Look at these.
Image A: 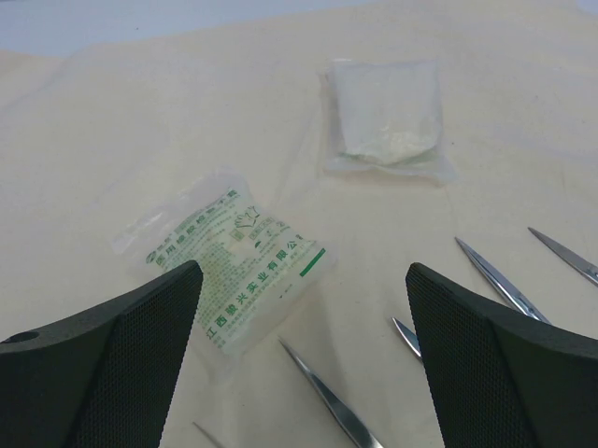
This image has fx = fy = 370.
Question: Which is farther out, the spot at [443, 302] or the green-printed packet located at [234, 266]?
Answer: The green-printed packet located at [234, 266]

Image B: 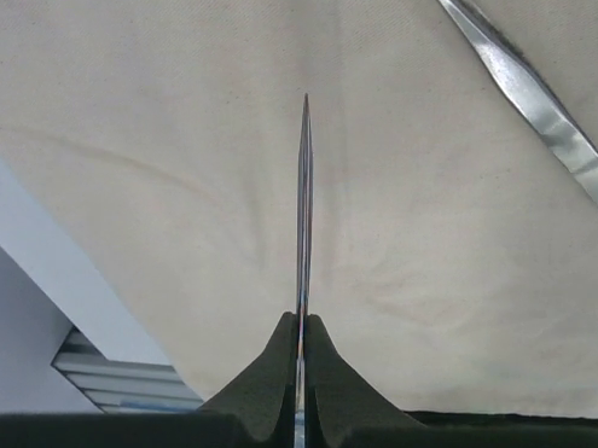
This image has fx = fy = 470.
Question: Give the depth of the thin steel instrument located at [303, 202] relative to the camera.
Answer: Roughly 18.9 centimetres

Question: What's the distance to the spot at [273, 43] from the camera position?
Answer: Roughly 14.3 centimetres

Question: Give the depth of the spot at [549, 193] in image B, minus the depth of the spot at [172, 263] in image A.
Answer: -4.7 centimetres

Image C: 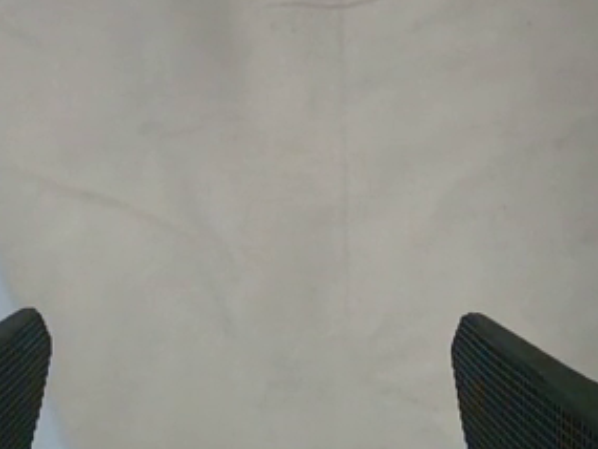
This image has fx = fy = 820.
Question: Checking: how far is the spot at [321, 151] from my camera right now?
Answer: Roughly 28.7 centimetres

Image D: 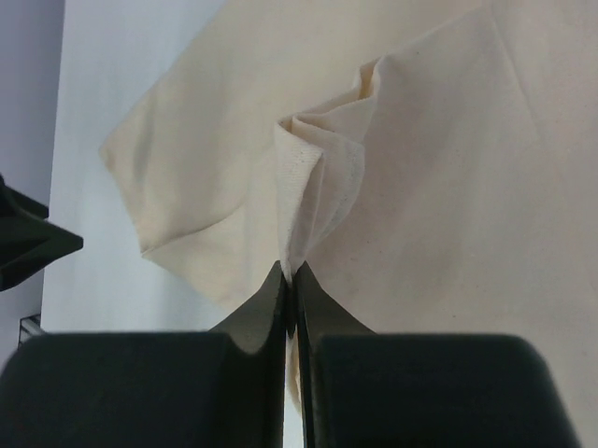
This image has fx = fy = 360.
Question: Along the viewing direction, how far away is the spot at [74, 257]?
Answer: Roughly 51.8 centimetres

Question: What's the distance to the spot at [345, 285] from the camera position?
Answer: Roughly 30.1 centimetres

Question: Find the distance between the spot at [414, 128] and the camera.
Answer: Roughly 27.7 centimetres

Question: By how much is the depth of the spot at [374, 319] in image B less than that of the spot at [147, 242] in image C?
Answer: 7.4 centimetres

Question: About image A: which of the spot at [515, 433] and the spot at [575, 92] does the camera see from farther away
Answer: The spot at [575, 92]

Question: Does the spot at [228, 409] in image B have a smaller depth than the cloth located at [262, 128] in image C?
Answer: Yes

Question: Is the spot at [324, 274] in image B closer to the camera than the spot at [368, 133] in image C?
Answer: Yes

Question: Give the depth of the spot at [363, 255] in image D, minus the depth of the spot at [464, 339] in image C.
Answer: 15.1 centimetres

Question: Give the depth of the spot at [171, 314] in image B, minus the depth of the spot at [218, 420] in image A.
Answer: 8.4 centimetres

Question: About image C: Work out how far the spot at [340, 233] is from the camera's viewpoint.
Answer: Roughly 30.2 centimetres

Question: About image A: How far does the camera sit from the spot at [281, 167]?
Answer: Roughly 26.8 centimetres

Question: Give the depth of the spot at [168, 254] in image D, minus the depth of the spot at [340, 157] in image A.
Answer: 15.6 centimetres

